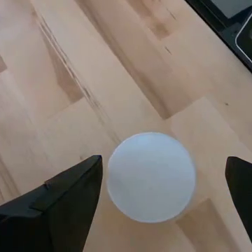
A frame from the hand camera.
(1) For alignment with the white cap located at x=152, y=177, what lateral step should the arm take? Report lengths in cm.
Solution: 0.8 centimeters to the left
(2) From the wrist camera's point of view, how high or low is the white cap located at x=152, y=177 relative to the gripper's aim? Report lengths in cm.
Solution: 0.4 centimeters down
